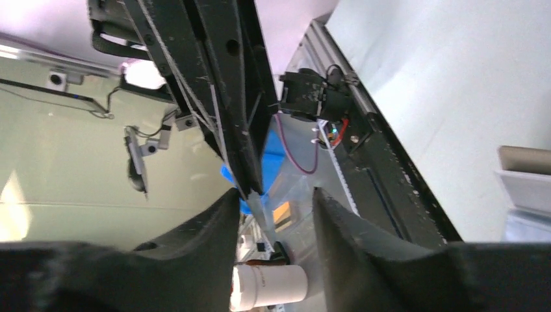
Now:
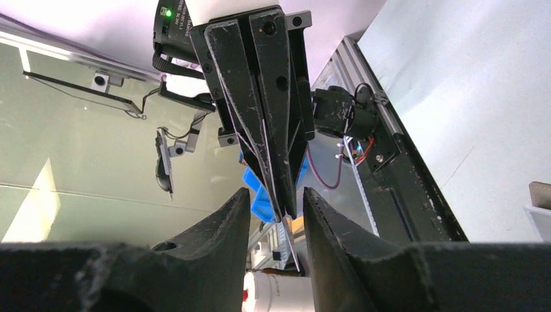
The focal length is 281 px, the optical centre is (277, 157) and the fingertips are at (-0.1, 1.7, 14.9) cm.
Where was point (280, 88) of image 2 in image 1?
[231, 53]
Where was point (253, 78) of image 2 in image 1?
[200, 44]
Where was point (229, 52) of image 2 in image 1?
[168, 17]
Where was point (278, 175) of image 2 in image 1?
[237, 147]
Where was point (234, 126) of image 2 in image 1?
[189, 105]
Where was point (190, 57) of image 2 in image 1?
[134, 34]
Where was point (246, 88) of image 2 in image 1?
[193, 56]
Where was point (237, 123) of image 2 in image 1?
[190, 99]
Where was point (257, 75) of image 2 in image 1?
[204, 40]
